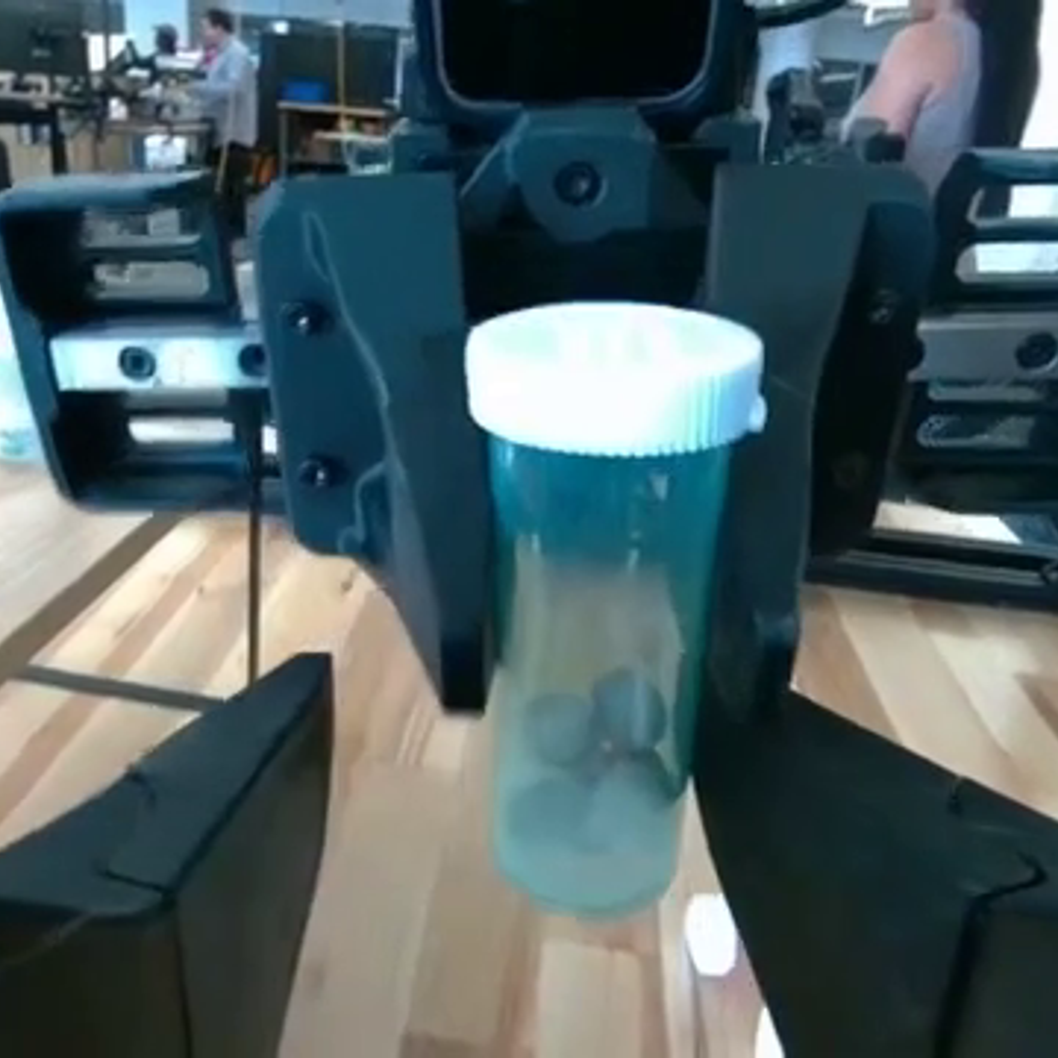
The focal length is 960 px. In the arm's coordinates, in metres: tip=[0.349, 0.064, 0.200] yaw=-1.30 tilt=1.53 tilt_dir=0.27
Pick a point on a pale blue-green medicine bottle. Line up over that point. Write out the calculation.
Pale blue-green medicine bottle: at (615, 383)
Going straight down, the gripper lands at: (529, 702)
Gap right in the picture ~ 0.002 m
Gap up in the picture ~ -0.016 m, ignoring height (the point only appears above the landing spot because of the viewpoint)
Picture right, in the arm's axes = (cos(yaw), sin(yaw)) = (cos(-1.30), sin(-1.30)) = (0.267, -0.964)
Picture up, in the arm's axes = (-sin(yaw), cos(yaw)) = (0.964, 0.267)
Move = gap right * picture right + gap up * picture up = 0.002 * (0.267, -0.964) + (-0.016) * (0.964, 0.267) = (-0.015, -0.006) m
Target = tip + move = (0.349, 0.064) + (-0.015, -0.006) = (0.334, 0.058) m
Distance to move = sqrt((-0.015)**2 + (-0.006)**2) = 0.016 m
Lined up to begin with (within 0.02 m)? 0.016 < 0.02, so yes
